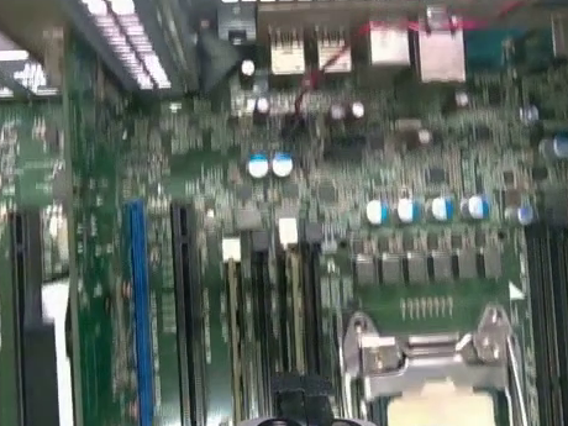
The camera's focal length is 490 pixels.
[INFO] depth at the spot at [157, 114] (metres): 0.195
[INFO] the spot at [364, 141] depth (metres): 0.199
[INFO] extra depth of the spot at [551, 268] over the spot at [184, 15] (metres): 0.056
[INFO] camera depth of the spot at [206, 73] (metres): 0.194
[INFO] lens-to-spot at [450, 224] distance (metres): 0.202
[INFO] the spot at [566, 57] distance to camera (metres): 0.186
